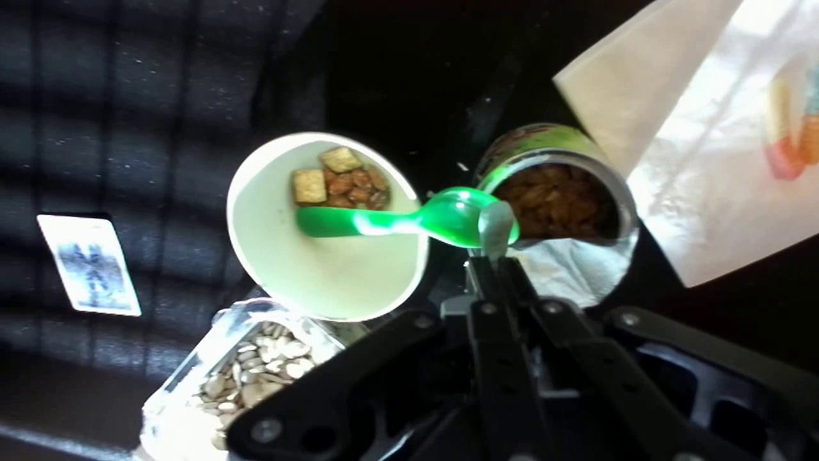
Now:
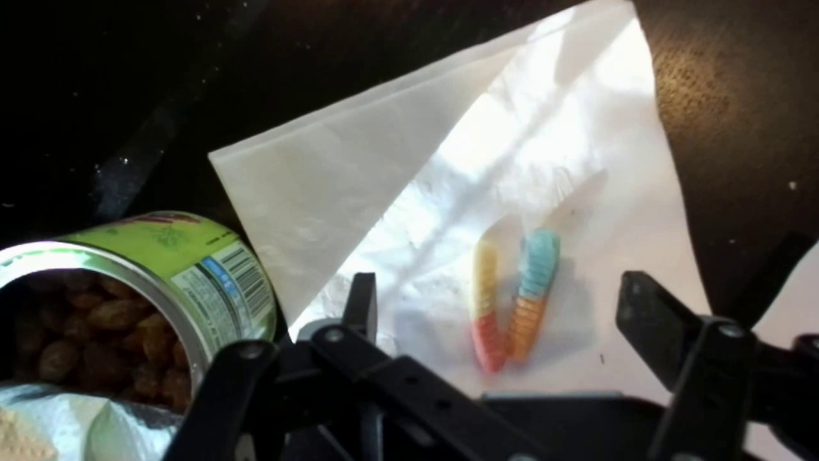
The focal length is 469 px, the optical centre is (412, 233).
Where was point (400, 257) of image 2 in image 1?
[706, 111]
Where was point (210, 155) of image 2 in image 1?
[554, 78]
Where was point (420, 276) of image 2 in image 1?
[723, 122]
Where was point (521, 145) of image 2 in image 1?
out of view
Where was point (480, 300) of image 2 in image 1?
[780, 126]
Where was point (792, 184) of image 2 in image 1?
out of view
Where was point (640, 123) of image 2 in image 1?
out of view
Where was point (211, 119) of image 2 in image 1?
[548, 51]
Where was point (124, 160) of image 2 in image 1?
[487, 99]
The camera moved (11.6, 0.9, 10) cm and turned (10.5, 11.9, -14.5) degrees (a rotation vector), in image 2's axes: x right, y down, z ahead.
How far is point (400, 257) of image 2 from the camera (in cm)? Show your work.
Match in image 1: (706, 111)
Lens distortion: small
Corrected for the turn = (706, 111) rotated by (-10.5, -11.9, 14.5) degrees = (590, 263)
Disparity in x = 590 - 400 = 190 px
Pixels from centre = 590 - 412 = 178 px
Depth = (focal length · move right - pixels from centre · move ahead) / disparity = (469 · 11.6 - 178 · 10) / 190 = (5440.4 - 1780) / 190 = 3660.4 / 190 = 19.3 cm
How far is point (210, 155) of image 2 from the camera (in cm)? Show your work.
Match in image 1: (554, 78)
Lens distortion: small
Corrected for the turn = (554, 78) rotated by (-10.5, -11.9, 14.5) degrees = (471, 198)
Disparity in x = 471 - 210 = 261 px
Pixels from centre = 471 - 412 = 59 px
Depth = (focal length · move right - pixels from centre · move ahead) / disparity = (469 · 11.6 - 59 · 10) / 261 = (5440.4 - 590) / 261 = 4850.4 / 261 = 18.6 cm
